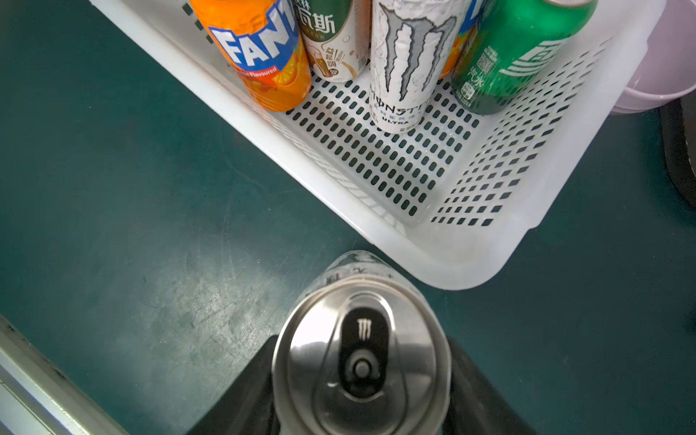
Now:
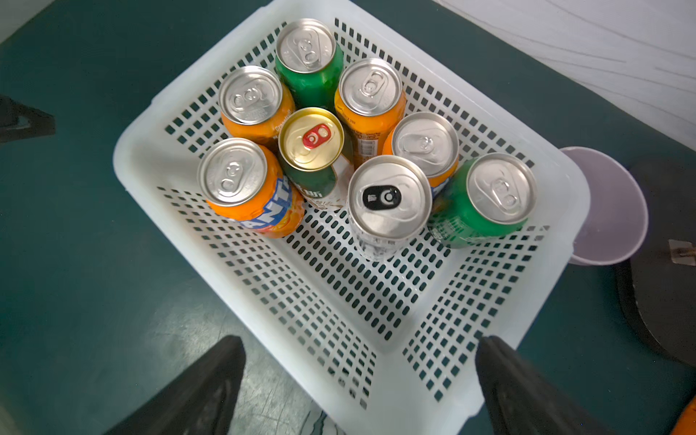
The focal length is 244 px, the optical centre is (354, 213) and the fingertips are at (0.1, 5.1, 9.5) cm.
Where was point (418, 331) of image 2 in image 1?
[448, 198]
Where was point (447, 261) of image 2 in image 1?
[476, 131]
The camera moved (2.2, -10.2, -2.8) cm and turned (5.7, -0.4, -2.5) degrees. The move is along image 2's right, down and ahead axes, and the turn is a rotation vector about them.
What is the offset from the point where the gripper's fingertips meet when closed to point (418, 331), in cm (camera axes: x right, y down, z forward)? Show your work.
Match in image 1: (448, 198)
Lens distortion: small, but non-square pixels can throw off triangulation
Depth ≈ 26.0 cm
Right of the camera ≈ 6.8 cm
Down from the camera ≈ 11.7 cm
From the fingertips = (right, down, depth) − fingertips = (6.8, 11.7, 26.0) − (0.1, 5.1, 9.5) = (6.7, 6.6, 16.5) cm
Would closing now pinch that exact spot? no
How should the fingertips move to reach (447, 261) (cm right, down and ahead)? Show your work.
Match in image 1: (476, 131)
Lens distortion: small, but non-square pixels can throw off triangulation
Depth ≈ 29.0 cm
Right of the camera ≈ 11.0 cm
Down from the camera ≈ 5.4 cm
From the fingertips = (right, down, depth) − fingertips = (11.0, 5.4, 29.0) − (0.1, 5.1, 9.5) = (10.9, 0.3, 19.5) cm
Would closing now pinch that exact spot? no
